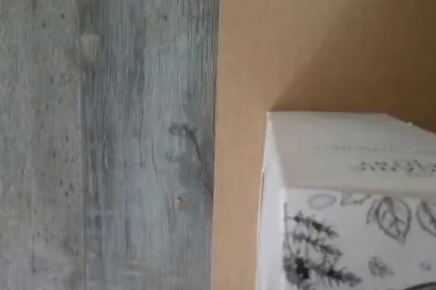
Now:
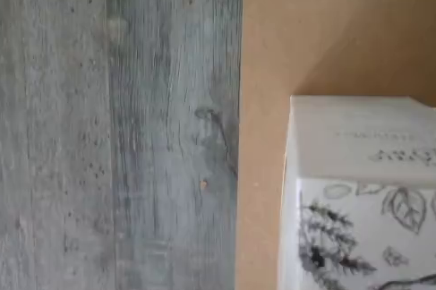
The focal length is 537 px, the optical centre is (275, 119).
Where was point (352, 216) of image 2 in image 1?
[337, 226]
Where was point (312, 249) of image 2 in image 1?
[297, 260]
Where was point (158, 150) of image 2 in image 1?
[131, 167]
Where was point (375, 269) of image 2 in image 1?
[360, 280]
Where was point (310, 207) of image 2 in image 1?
[294, 217]
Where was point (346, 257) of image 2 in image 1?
[331, 268]
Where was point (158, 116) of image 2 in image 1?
[132, 133]
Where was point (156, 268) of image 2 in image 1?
[127, 288]
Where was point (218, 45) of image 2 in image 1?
[193, 61]
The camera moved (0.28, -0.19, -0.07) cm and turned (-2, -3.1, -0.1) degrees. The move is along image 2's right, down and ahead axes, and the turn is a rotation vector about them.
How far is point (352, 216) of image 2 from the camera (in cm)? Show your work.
Match in image 1: (337, 226)
Lens distortion: small
Without the rotation = (337, 226) rotated by (2, 3.1, 0.1) degrees = (366, 208)
Parallax in x = 366 − 352 = 14 px
Pixels from centre = 366 − 275 = 91 px
Depth = (focal length × move right − pixels from centre × move ahead) ÷ parallax = (537 × 0.28 − 91 × (-0.07)) ÷ 14 = (150.36 − (-6.37)) ÷ 14 = 156.73 ÷ 14 = 11.2 cm
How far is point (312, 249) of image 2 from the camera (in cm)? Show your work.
Match in image 1: (297, 260)
Lens distortion: small
Without the rotation = (297, 260) rotated by (2, 3.1, 0.1) degrees = (326, 241)
Parallax in x = 326 − 312 = 14 px
Pixels from centre = 326 − 275 = 51 px
Depth = (focal length × move right − pixels from centre × move ahead) ÷ parallax = (537 × 0.28 − 51 × (-0.07)) ÷ 14 = (150.36 − (-3.57)) ÷ 14 = 153.93 ÷ 14 = 11.0 cm
